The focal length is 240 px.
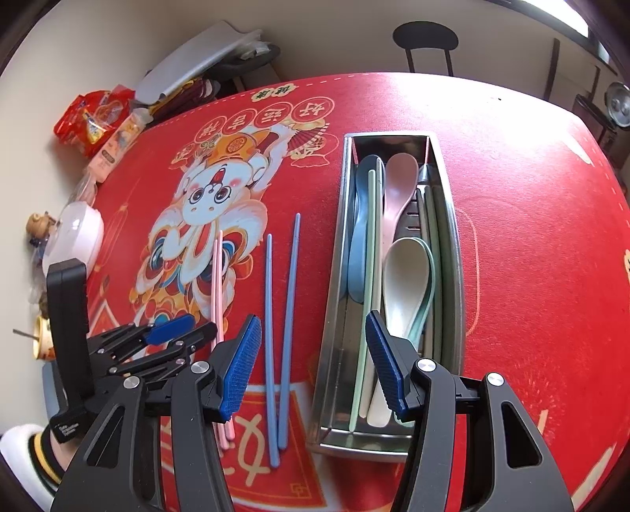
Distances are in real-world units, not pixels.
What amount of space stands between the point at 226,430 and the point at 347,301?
0.17m

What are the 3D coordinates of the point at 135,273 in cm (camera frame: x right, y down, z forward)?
(-26.7, 1.8, 30.3)

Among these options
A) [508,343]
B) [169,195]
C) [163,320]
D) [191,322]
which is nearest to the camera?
[508,343]

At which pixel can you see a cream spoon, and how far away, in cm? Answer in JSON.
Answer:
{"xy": [404, 275], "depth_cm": 17.9}

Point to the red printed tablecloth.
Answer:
(532, 236)

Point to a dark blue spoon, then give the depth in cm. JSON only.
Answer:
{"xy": [360, 236], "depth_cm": 20.2}

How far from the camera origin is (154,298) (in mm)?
270

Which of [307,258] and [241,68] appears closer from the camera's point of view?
[307,258]

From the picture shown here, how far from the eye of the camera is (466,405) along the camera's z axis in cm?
6.1

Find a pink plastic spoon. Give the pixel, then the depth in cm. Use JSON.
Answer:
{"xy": [400, 184], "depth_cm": 21.7}

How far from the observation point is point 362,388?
0.538 ft

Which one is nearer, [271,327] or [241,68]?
[271,327]

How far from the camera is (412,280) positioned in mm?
176

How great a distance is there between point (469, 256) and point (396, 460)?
17.9 centimetres

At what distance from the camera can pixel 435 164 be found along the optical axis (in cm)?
19.7

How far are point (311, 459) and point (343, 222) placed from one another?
0.20 m

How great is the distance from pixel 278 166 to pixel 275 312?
0.19 meters

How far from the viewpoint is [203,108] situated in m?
0.49

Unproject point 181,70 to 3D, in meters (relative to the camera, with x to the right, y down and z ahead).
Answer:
(-0.492, -0.729, 0.612)

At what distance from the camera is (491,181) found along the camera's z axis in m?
0.21

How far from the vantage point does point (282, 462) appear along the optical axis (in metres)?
0.16
